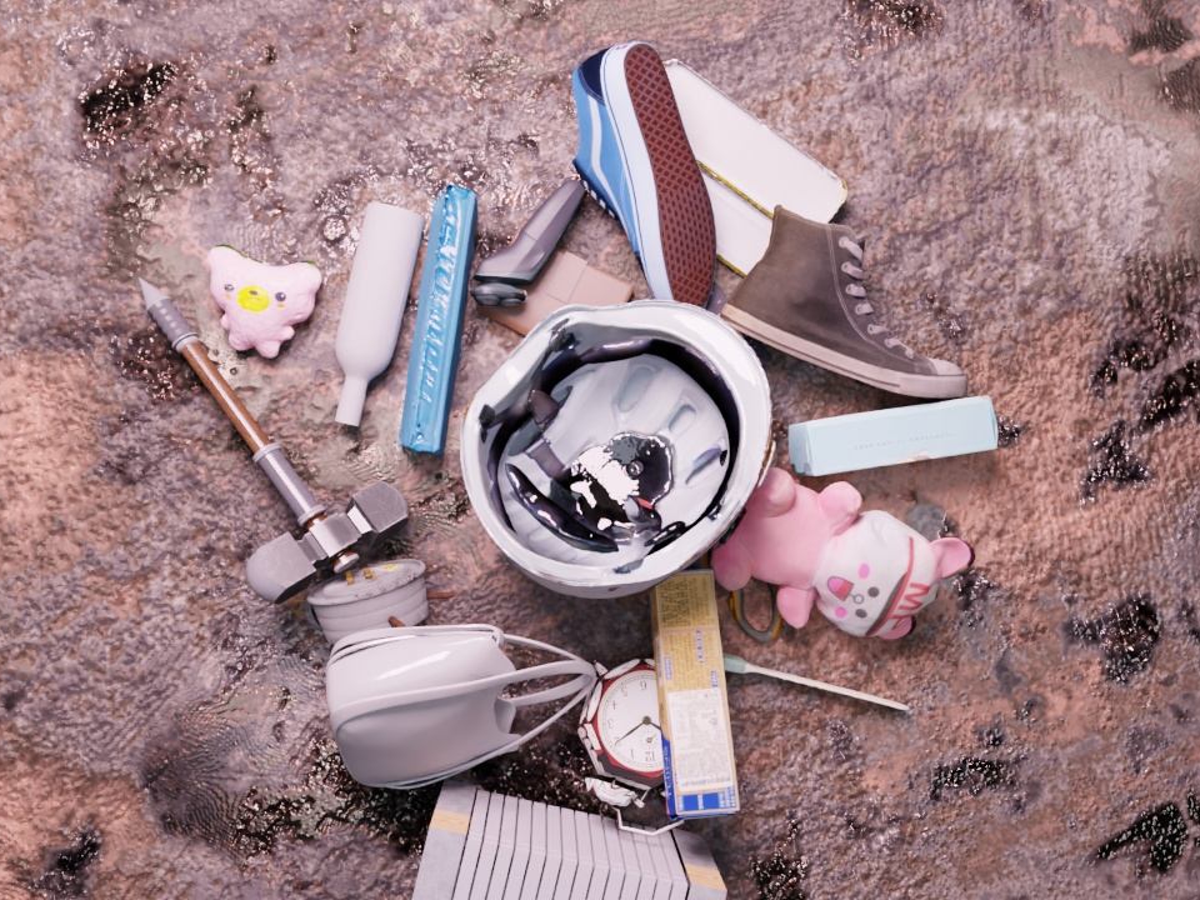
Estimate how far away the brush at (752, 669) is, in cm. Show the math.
Edge pixels: (723, 660), (904, 711)
Actual span across the line of sight ≈ 17.4 cm
Span in the image = √((904 - 723)² + (711 - 660)²) = 188 px
Focal length ≈ 1150 px
Depth = focal length × actual span / span in the image = 1150 × 17.4 / 188 = 106.4 cm
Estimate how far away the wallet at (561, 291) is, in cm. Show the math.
Edge pixels: (480, 313), (607, 272)
Actual span across the line of sight ≈ 12.3 cm
Span in the image = √((607 - 480)² + (313 - 272)²) = 133 px
Depth = focal length × actual span / span in the image = 1150 × 12.3 / 133 = 106.4 cm
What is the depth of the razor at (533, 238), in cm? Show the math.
Edge pixels: (584, 187), (473, 298)
Actual span across the line of sight ≈ 14.1 cm
Span in the image = √((584 - 473)² + (298 - 187)²) = 157 px
Depth = focal length × actual span / span in the image = 1150 × 14.1 / 157 = 103.3 cm
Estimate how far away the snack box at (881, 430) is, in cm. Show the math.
Edge pixels: (788, 451), (997, 421)
Actual span across the line of sight ≈ 19.2 cm
Span in the image = √((997 - 788)² + (451 - 421)²) = 211 px
Depth = focal length × actual span / span in the image = 1150 × 19.2 / 211 = 104.6 cm
